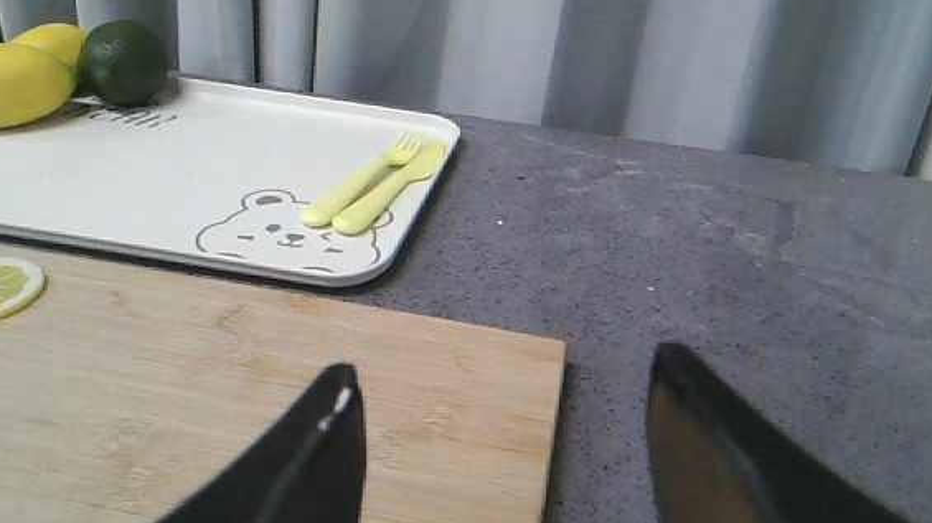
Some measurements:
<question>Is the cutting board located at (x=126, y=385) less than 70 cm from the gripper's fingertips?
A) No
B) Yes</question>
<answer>B) Yes</answer>
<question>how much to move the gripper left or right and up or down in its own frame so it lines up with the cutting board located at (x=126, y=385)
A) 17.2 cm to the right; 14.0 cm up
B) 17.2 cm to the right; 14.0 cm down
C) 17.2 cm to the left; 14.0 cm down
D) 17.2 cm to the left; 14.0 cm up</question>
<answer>C) 17.2 cm to the left; 14.0 cm down</answer>
